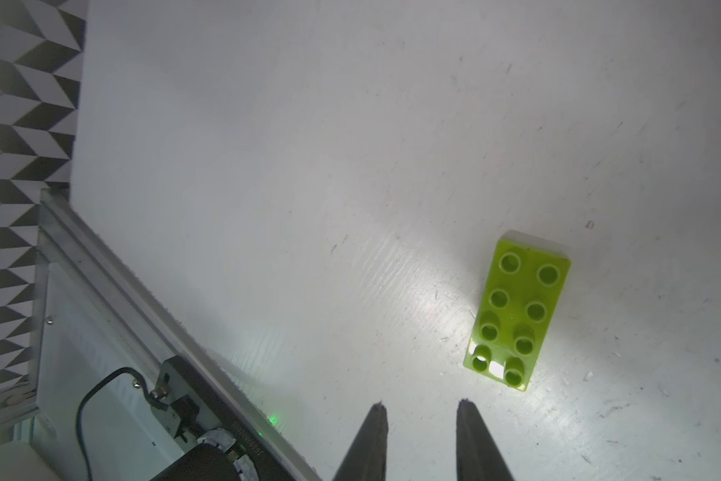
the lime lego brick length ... 0.066 metres
